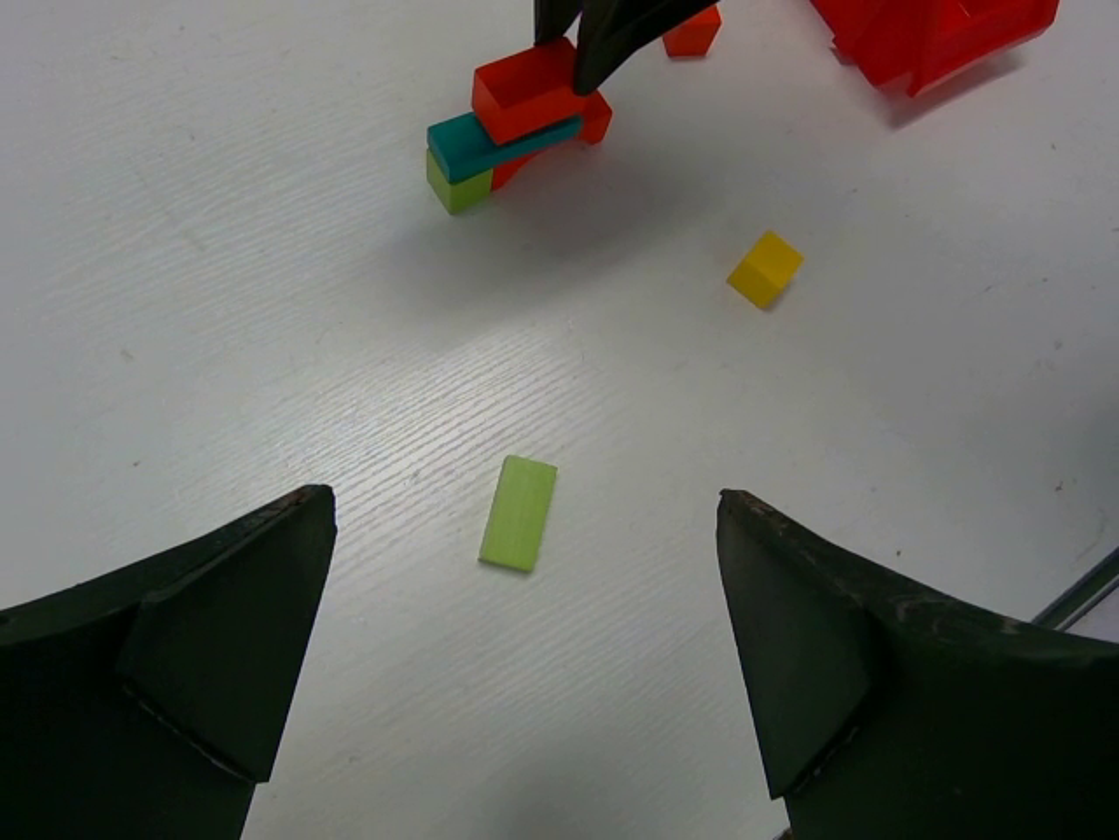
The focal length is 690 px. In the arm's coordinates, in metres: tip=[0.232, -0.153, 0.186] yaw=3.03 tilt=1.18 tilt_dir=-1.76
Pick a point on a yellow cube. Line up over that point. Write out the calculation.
Yellow cube: at (771, 263)
Going straight down, the gripper lands at: (466, 570)
Gap right in the image ~ 0.149 m
Gap up in the image ~ 0.157 m
Image right, in the arm's axes = (cos(yaw), sin(yaw)) = (cos(3.03), sin(3.03)) = (-0.994, 0.111)
Image up, in the arm's axes = (-sin(yaw), cos(yaw)) = (-0.111, -0.994)
Move = gap right * image right + gap up * image up = 0.149 * (-0.994, 0.111) + 0.157 * (-0.111, -0.994) = (-0.166, -0.140) m
Target = tip + move = (0.232, -0.153) + (-0.166, -0.140) = (0.066, -0.293) m
Length of the move = sqrt((-0.166)**2 + (-0.140)**2) = 0.217 m
Lined up already (within 0.02 m)? 0.217 >= 0.02, so no
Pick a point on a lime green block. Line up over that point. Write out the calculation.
Lime green block: at (514, 529)
Going straight down, the gripper lands at: (466, 570)
Gap right in the image ~ 0.021 m
Gap up in the image ~ 0.018 m
Image right, in the arm's axes = (cos(yaw), sin(yaw)) = (cos(3.03), sin(3.03)) = (-0.994, 0.111)
Image up, in the arm's axes = (-sin(yaw), cos(yaw)) = (-0.111, -0.994)
Move = gap right * image right + gap up * image up = 0.021 * (-0.994, 0.111) + 0.018 * (-0.111, -0.994) = (-0.023, -0.016) m
Target = tip + move = (0.232, -0.153) + (-0.023, -0.016) = (0.209, -0.169) m
Length of the move = sqrt((-0.023)**2 + (-0.016)**2) = 0.028 m
Lined up already (within 0.02 m)? 0.028 >= 0.02, so no
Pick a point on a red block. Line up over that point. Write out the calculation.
Red block: at (521, 91)
Going straight down, the gripper lands at: (466, 570)
Gap right in the image ~ 0.012 m
Gap up in the image ~ 0.209 m
Image right, in the arm's axes = (cos(yaw), sin(yaw)) = (cos(3.03), sin(3.03)) = (-0.994, 0.111)
Image up, in the arm's axes = (-sin(yaw), cos(yaw)) = (-0.111, -0.994)
Move = gap right * image right + gap up * image up = 0.012 * (-0.994, 0.111) + 0.209 * (-0.111, -0.994) = (-0.035, -0.206) m
Target = tip + move = (0.232, -0.153) + (-0.035, -0.206) = (0.197, -0.359) m
Length of the move = sqrt((-0.035)**2 + (-0.206)**2) = 0.209 m
Lined up already (within 0.02 m)? 0.209 >= 0.02, so no
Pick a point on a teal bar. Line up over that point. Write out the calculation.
Teal bar: at (460, 144)
Going straight down, the gripper lands at: (466, 570)
Gap right in the image ~ -0.013 m
Gap up in the image ~ 0.198 m
Image right, in the arm's axes = (cos(yaw), sin(yaw)) = (cos(3.03), sin(3.03)) = (-0.994, 0.111)
Image up, in the arm's axes = (-sin(yaw), cos(yaw)) = (-0.111, -0.994)
Move = gap right * image right + gap up * image up = -0.013 * (-0.994, 0.111) + 0.198 * (-0.111, -0.994) = (-0.009, -0.198) m
Target = tip + move = (0.232, -0.153) + (-0.009, -0.198) = (0.223, -0.351) m
Length of the move = sqrt((-0.009)**2 + (-0.198)**2) = 0.198 m
Lined up already (within 0.02 m)? 0.198 >= 0.02, so no
